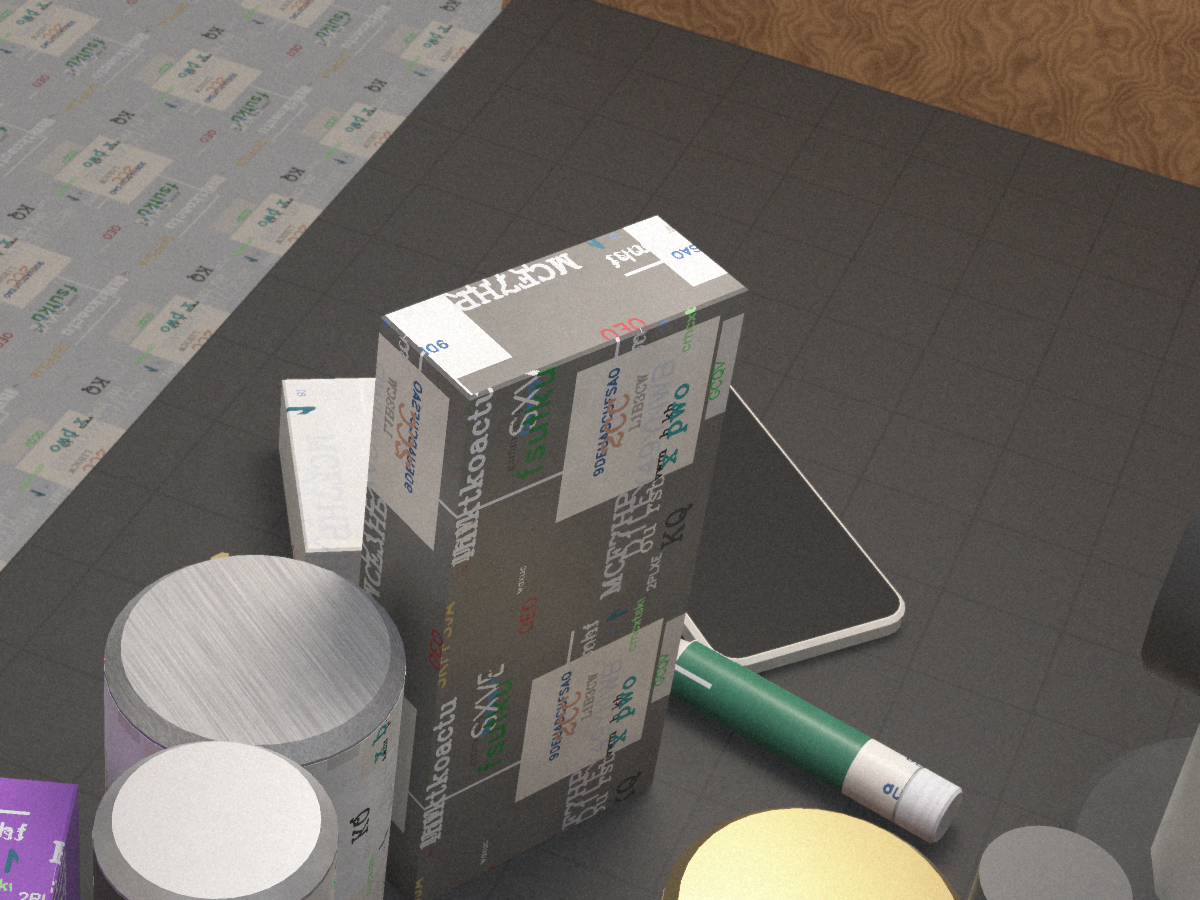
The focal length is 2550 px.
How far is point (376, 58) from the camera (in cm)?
225.5
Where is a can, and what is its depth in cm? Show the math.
Pixel: (267, 686)
Edge pixels: (104, 708), (398, 737)
Span in pixels = √((398 − 104)² + (737 − 708)²) = 295 px
Actual span ≈ 7.2 cm
Distance = focal length × actual span ÷ span in pixels = 2550 × 7.2 ÷ 295 = 62.2 cm
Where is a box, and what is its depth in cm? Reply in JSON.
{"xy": [541, 535], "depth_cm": 64.3}
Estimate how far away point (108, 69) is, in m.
2.19
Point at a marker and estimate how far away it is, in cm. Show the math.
Pixel: (815, 741)
Edge pixels: (796, 765), (826, 713)
Span in pixels = √((826 − 796)² + (765 − 713)²) = 60 px
Actual span ≈ 1.8 cm
Distance = focal length × actual span ÷ span in pixels = 2550 × 1.8 ÷ 60 = 76.5 cm
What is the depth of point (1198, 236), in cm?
101.7
